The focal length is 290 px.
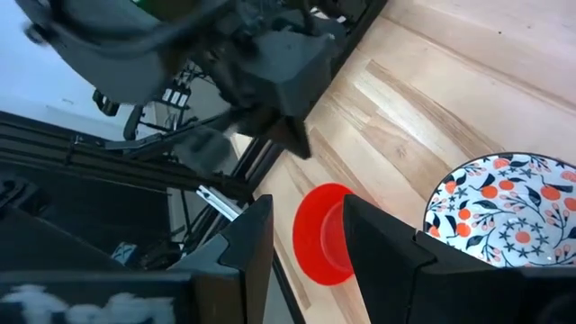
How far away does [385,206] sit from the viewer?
0.350 meters

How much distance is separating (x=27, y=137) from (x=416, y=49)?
0.495 m

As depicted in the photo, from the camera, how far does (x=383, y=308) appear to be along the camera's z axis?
75 mm

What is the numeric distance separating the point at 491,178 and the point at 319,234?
0.732 feet

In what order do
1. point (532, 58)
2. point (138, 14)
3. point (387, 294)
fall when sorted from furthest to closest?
point (532, 58) → point (138, 14) → point (387, 294)

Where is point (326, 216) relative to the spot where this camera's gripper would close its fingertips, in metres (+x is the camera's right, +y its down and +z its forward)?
(0.044, 0.058, 0.297)

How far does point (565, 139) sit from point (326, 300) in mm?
303

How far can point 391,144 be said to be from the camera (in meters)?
0.363

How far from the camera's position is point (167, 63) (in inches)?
6.24

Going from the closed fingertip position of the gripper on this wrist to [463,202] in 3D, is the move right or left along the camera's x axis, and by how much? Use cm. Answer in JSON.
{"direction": "right", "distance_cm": 14.5}

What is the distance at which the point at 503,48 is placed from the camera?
0.954ft

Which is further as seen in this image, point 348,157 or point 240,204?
point 240,204

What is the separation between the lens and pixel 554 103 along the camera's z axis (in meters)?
0.250

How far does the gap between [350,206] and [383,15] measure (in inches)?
16.13

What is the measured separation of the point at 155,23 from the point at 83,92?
153.08 inches

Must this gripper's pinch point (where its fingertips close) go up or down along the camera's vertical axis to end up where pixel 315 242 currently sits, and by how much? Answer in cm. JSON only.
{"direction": "down", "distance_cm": 9.1}

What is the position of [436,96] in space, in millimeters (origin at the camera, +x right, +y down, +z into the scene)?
(171, -74, 333)

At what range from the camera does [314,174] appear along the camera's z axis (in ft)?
1.482

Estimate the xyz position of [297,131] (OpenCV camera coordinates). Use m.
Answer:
(0.010, -0.029, 0.283)

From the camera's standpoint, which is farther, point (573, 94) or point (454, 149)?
point (454, 149)

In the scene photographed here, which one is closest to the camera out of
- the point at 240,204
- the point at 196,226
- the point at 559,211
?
the point at 559,211

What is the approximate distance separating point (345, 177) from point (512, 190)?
199 millimetres

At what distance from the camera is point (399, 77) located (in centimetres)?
37.7

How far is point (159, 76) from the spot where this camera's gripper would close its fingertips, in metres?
0.115

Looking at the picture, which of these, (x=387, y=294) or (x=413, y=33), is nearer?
(x=387, y=294)

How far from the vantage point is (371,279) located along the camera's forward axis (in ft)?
0.269

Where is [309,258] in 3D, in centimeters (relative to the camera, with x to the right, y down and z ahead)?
(2.8, 12.4, 37.2)
